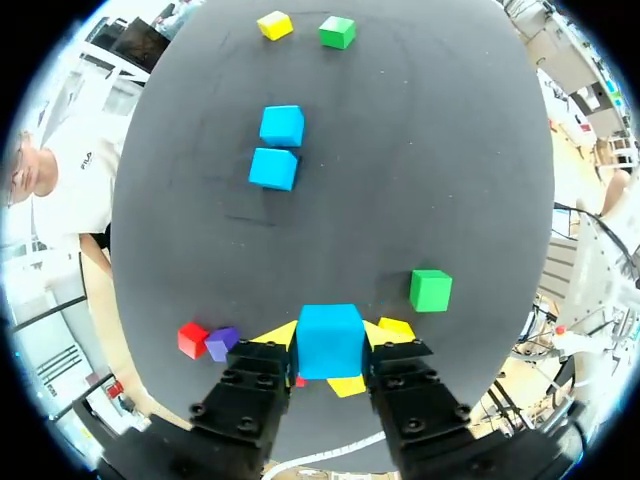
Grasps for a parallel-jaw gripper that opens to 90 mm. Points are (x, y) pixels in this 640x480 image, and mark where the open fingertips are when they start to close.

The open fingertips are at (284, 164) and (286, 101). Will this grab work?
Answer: No

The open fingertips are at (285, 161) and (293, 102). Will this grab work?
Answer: No

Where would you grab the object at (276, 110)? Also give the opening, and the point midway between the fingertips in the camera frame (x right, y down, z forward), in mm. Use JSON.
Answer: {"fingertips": [[257, 136], [315, 136]], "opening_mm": 57, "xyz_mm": [-42, -101, 174]}

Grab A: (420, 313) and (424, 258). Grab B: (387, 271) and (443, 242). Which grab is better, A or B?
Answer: A

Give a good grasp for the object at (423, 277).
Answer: [[417, 248], [434, 319]]

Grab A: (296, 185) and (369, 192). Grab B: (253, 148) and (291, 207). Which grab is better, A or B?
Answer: B

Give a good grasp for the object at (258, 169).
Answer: [[238, 175], [321, 170]]

